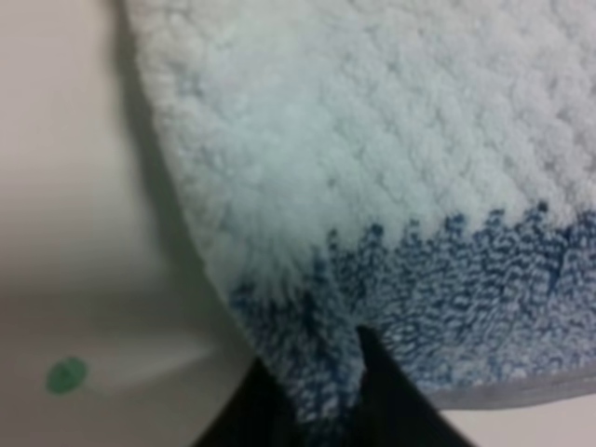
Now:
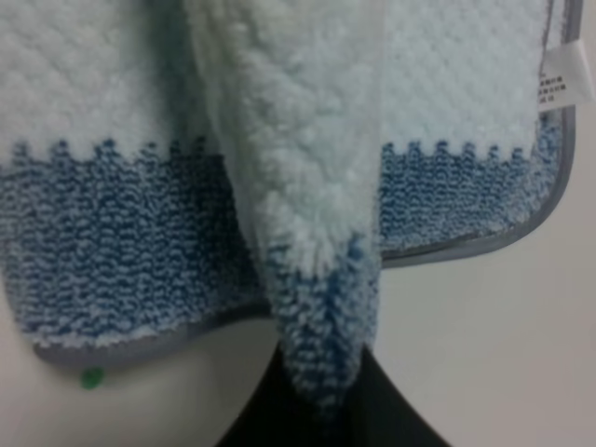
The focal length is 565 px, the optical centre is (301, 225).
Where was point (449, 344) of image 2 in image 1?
[560, 429]
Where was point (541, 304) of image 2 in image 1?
out of view
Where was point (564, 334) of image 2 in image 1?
out of view
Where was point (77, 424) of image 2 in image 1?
[27, 434]
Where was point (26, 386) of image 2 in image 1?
out of view
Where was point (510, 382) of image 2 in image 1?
out of view
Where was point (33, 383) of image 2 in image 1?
out of view
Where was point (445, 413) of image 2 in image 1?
out of view
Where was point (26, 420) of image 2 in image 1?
out of view
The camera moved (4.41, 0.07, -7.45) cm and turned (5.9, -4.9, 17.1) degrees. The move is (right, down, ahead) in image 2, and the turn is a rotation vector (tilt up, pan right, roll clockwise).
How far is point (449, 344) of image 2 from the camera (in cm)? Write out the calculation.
Match in image 1: (560, 429)
Lens distortion: small
Without the rotation = (560, 429) rotated by (-5.9, 4.9, -17.1) degrees = (695, 407)
Parallax in x = 695 − 449 = 246 px
Pixels from centre = 695 − 301 = 394 px
Depth = (focal length × move right − pixels from centre × move ahead) ÷ parallax = (565 × 4.41 − 394 × (-7.45)) ÷ 246 = (2491.65 − (-2935.3)) ÷ 246 = 5426.95 ÷ 246 = 22.1 cm
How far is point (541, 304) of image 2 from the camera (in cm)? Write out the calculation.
Match in image 1: out of view, so can't triangulate
Estimated depth ≈ 23.2 cm
